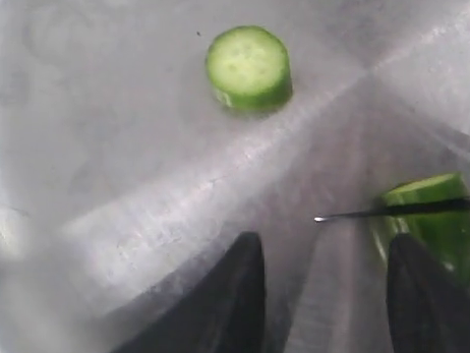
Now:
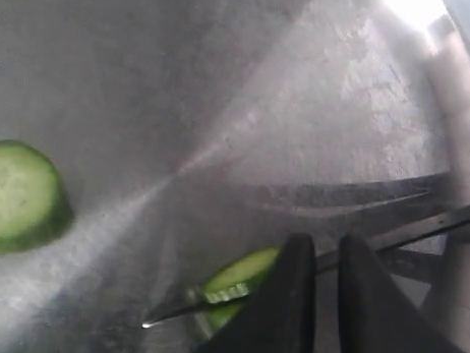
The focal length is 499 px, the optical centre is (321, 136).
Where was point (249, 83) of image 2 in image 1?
[435, 2]
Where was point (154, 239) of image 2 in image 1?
[351, 119]
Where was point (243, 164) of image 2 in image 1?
[426, 69]
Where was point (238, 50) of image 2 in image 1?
out of view
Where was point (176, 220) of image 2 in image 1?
[368, 107]
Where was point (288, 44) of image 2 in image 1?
out of view
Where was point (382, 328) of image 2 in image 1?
on the gripper
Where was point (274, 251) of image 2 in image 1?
on the gripper
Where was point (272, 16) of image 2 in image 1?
out of view
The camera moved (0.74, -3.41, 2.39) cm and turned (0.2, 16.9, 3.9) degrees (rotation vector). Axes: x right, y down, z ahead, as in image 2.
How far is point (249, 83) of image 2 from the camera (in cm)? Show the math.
Same point in image 1: (435, 2)
Lens distortion: small
With the camera's turn undone = (435, 2) rotated by (-0.2, -16.9, -3.9) degrees = (277, 4)
Parallax in y = 4 − 83 = -79 px
Pixels from centre = 4 − 136 = -132 px
Depth = (focal length × move down − pixels from centre × move ahead) ÷ parallax = (499 × (-3.41) − (-132) × 2.39) ÷ (-79) = (-1701.59 − (-315.48)) ÷ (-79) = -1386.11 ÷ (-79) = 17.5 cm
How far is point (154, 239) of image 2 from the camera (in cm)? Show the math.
Same point in image 1: (351, 119)
Lens distortion: small
With the camera's turn undone = (351, 119) rotated by (-0.2, -16.9, -3.9) degrees = (200, 123)
Parallax in y = 123 − 239 = -116 px
Pixels from centre = 123 − 136 = -13 px
Depth = (focal length × move down − pixels from centre × move ahead) ÷ parallax = (499 × (-3.41) − (-13) × 2.39) ÷ (-116) = (-1701.59 − (-31.07)) ÷ (-116) = -1670.52 ÷ (-116) = 14.4 cm
